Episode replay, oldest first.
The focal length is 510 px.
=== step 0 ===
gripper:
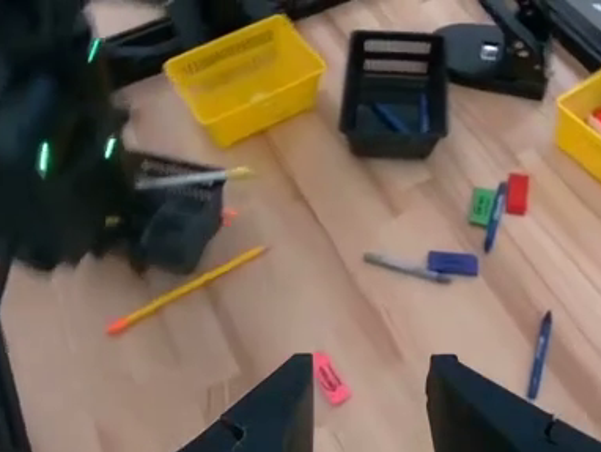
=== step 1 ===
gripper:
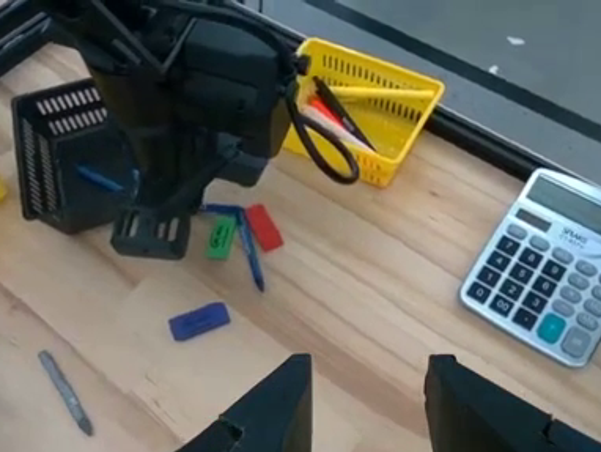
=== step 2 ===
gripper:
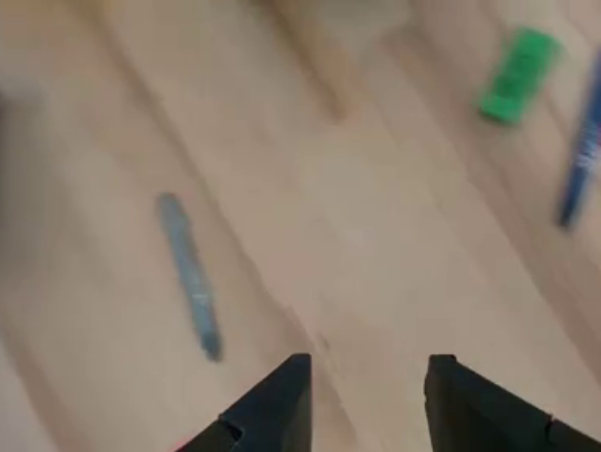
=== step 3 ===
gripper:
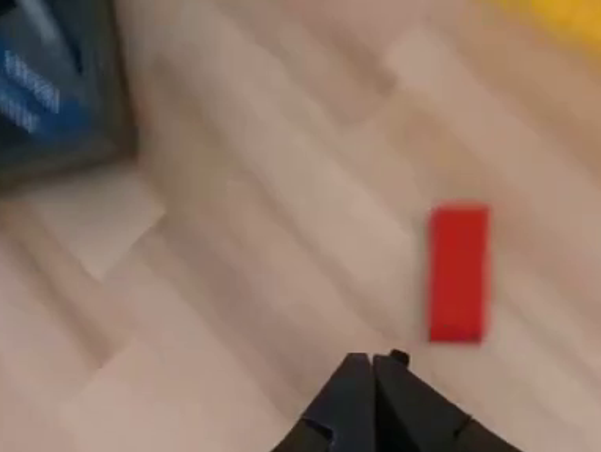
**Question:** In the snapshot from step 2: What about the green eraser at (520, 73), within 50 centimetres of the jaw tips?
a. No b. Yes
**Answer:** b.

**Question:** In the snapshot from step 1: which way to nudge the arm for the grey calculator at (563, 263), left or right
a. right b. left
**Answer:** a.

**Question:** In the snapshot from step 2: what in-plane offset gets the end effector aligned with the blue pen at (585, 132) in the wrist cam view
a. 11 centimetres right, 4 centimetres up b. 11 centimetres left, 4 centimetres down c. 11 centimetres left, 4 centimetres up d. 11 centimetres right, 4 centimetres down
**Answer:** a.

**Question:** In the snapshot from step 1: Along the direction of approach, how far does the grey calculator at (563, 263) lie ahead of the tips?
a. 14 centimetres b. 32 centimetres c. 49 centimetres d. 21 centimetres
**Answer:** b.

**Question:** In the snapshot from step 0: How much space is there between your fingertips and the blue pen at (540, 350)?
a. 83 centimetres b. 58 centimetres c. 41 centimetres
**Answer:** c.

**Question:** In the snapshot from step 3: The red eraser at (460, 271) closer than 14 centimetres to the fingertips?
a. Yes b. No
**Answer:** a.

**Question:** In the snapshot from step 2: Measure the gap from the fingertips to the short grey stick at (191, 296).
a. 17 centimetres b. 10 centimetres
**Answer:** a.

